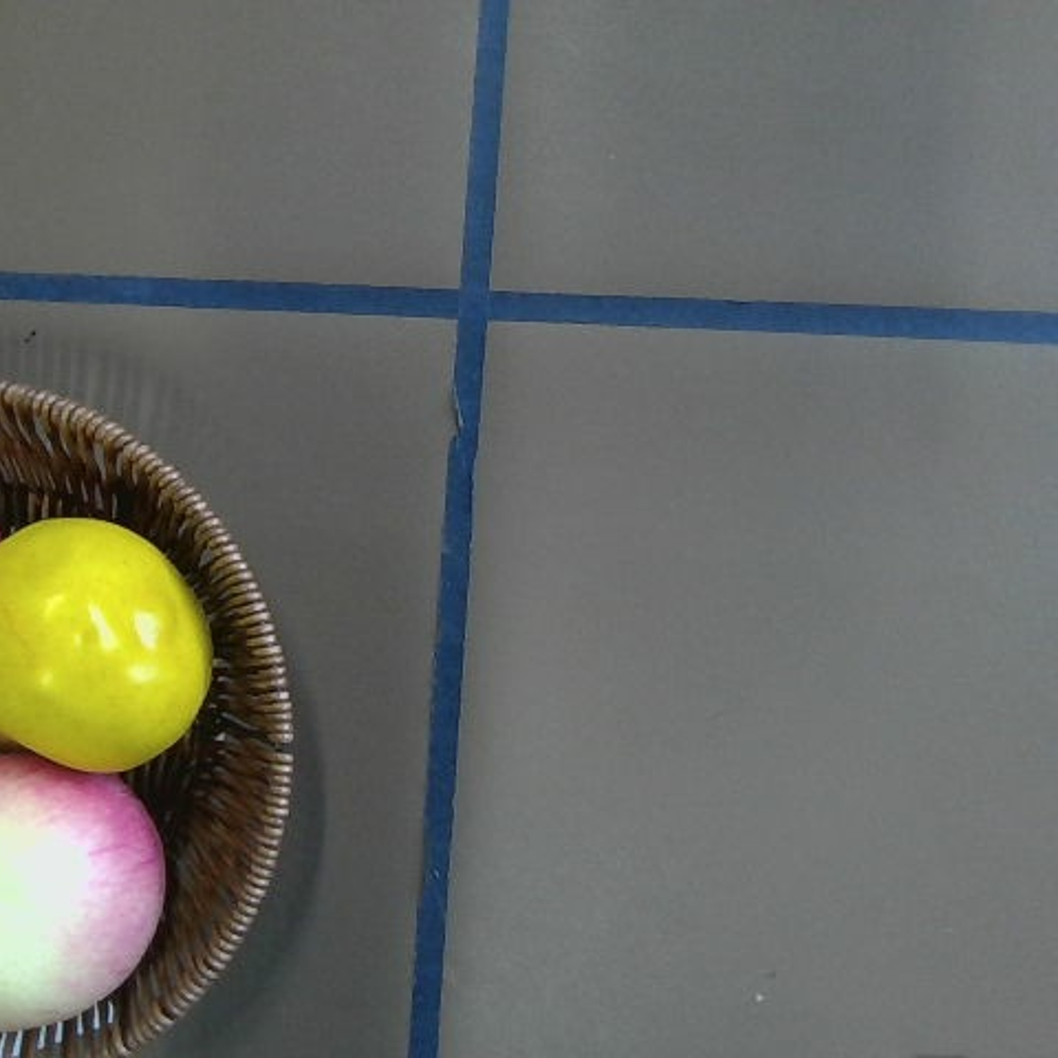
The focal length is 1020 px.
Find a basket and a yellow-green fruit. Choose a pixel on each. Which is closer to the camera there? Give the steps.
Basket: at (40, 457), depth ~ 34.0 cm
Yellow-green fruit: at (80, 633), depth ~ 28.1 cm
Comparison: 28.1 < 34.0
Answer: yellow-green fruit
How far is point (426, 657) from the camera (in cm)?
35.1
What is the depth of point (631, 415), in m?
0.343
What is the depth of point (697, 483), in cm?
34.1
